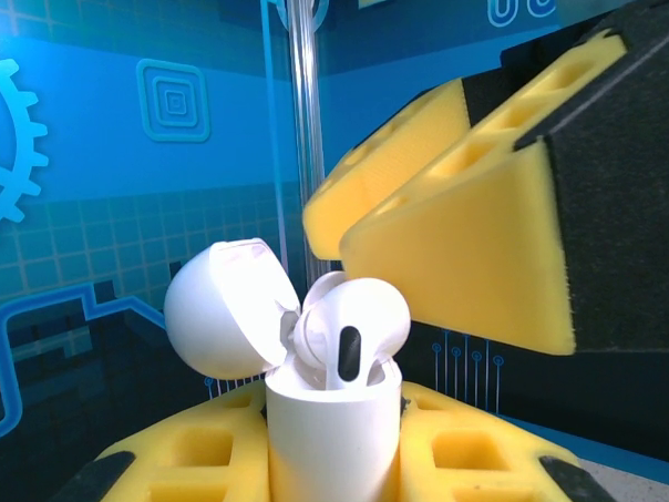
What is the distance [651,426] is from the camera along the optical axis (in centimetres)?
60.1

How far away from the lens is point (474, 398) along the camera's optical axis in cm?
75.8

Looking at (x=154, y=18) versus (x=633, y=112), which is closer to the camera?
(x=633, y=112)

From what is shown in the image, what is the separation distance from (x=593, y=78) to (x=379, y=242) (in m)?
0.042

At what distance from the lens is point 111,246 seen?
582mm

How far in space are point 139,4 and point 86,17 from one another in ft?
0.264

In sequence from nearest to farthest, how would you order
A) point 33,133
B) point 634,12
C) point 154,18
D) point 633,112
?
point 633,112 < point 634,12 < point 33,133 < point 154,18

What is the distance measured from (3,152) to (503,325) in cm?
58.9

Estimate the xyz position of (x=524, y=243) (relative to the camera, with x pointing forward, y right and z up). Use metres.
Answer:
(0.063, 0.028, 0.001)

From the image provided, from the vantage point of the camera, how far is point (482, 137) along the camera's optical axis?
7.6 cm

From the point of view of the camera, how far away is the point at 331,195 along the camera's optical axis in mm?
118

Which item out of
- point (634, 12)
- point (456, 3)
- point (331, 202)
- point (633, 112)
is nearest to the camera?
point (633, 112)

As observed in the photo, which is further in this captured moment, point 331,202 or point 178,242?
point 178,242

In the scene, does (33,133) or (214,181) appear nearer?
(33,133)

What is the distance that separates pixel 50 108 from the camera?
515mm

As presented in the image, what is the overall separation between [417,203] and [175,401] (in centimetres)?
69.8

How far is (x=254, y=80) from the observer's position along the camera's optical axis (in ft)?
2.496

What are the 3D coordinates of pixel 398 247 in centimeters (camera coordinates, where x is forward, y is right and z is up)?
(7.6, 1.1, 0.1)

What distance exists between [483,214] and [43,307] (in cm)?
59.8

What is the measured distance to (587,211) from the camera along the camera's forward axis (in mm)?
62

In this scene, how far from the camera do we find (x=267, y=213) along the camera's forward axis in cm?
80.7

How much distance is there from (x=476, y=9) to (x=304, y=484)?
73.9 cm

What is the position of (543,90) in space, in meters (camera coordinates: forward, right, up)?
(0.078, 0.038, 0.029)
